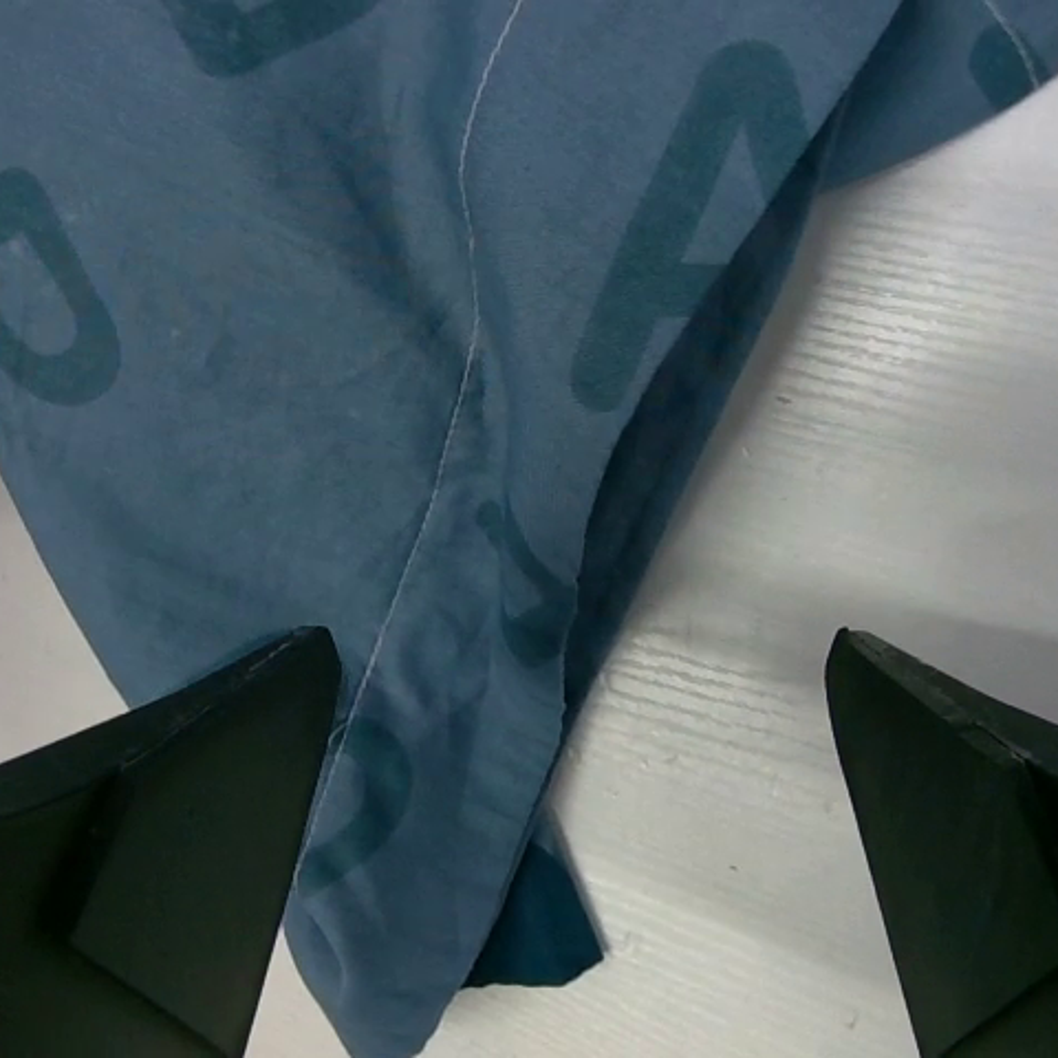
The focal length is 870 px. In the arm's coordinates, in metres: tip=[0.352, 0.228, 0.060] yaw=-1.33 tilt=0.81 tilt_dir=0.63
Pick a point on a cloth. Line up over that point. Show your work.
Cloth: at (347, 314)
Where the gripper would land: (667, 591)
Error right in the image ≈ -0.049 m
Error up in the image ≈ 0.059 m
Image right, in the arm's axes = (cos(yaw), sin(yaw)) = (cos(-1.33), sin(-1.33)) = (0.238, -0.971)
Image up, in the arm's axes = (-sin(yaw), cos(yaw)) = (0.971, 0.238)
Move = error right × image right + error up × image up = -0.049 × (0.238, -0.971) + 0.059 × (0.971, 0.238) = (0.046, 0.062) m
Goal = tip + move = (0.352, 0.228) + (0.046, 0.062) = (0.398, 0.290) m
Distance to move = √(0.046² + 0.062²) = 0.077 m
Already lined up (within 0.02 m)? 0.077 ≥ 0.02, so no
